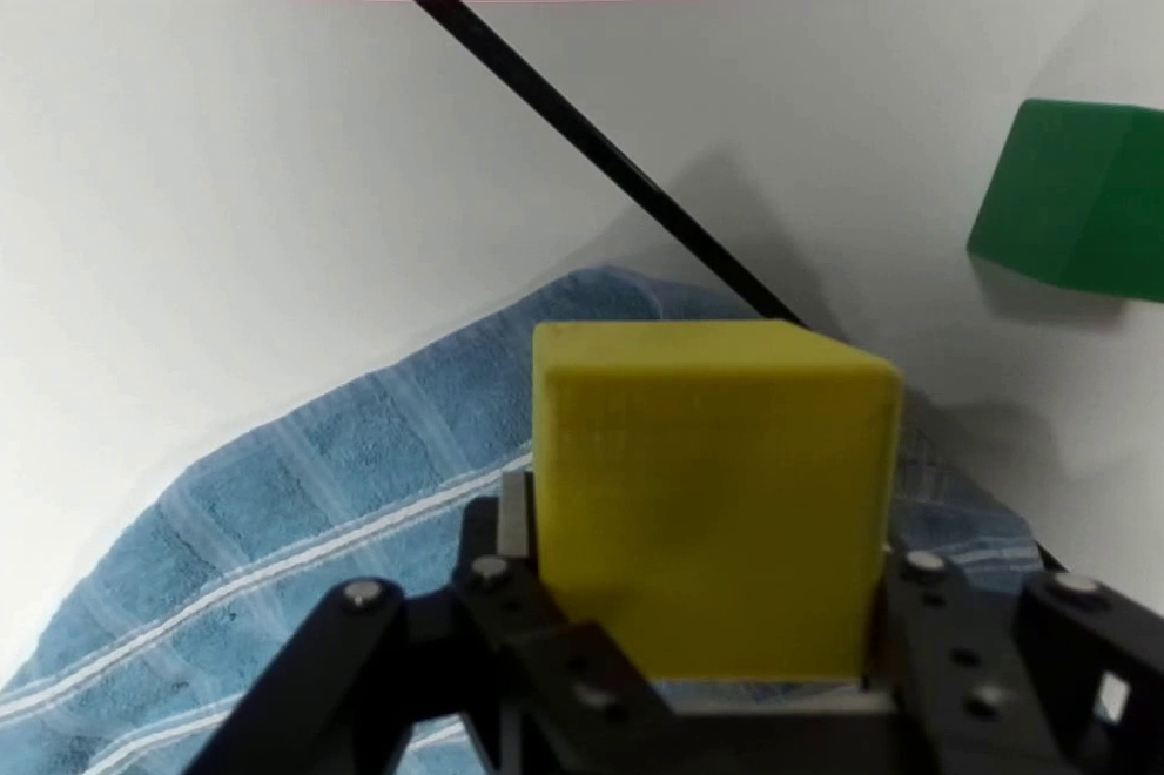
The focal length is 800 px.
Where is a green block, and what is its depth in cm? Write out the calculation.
Location: (1112, 201)
Endpoints: (1104, 293), (1135, 107)
Size in the image = √((1135 - 1104)² + (293 - 107)²) = 189 px
Real size ≈ 5.1 cm
Depth = focal length · real size / size in the image = 800 · 5.1 / 189 = 21.6 cm
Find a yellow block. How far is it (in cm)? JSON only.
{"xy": [719, 506], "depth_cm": 12.1}
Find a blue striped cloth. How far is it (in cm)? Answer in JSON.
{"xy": [267, 563], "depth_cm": 32.8}
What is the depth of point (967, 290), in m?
0.28
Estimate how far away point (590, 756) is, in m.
0.08
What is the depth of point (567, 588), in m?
0.13
